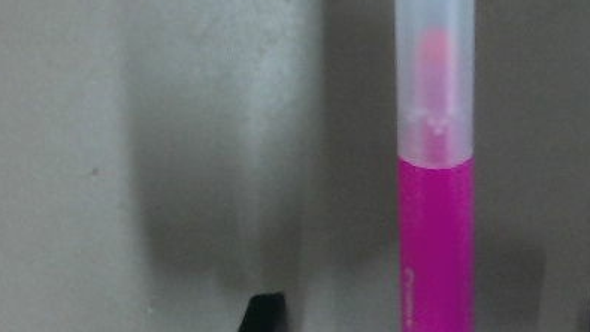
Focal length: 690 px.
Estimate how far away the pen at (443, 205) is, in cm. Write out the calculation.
Real size ≈ 1.5 cm
Endpoints: (399, 205), (472, 205)
Size in the image = 472 - 399 = 73 px
Distance from the camera = focal length · real size / size in the image = 690 · 1.5 / 73 = 14.2 cm
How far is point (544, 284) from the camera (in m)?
0.156
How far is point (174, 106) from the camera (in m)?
0.143
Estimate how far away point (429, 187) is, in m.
0.138
